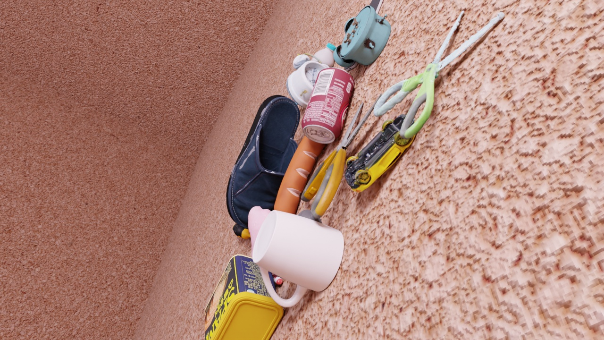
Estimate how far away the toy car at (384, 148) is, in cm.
49.1
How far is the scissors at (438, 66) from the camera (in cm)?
46.6
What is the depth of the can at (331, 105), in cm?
69.2
